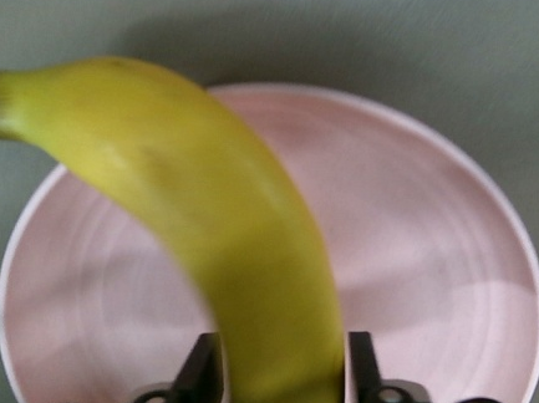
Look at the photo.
In this wrist-cam shot, is the banana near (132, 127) on the left or the right side of the fingers? Reply in plain English.
The banana is positioned to the gripper's left.

I need the approach-axis distance from the fingertips to the pink plate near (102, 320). Reply in plain English.
Measured along the approach axis, the fingertips are short of the pink plate by 1.0 in.

Along the gripper frame's vertical axis, how far is the pink plate from where the gripper points? Reply in plain English.
In the gripper frame, the vertical correction needed to align with the pink plate is 0.1 in up.

Is the pink plate left or right of the gripper, and by how much? Reply in plain English.
The lateral move that lines the hand up with the pink plate is 2.9 in left.

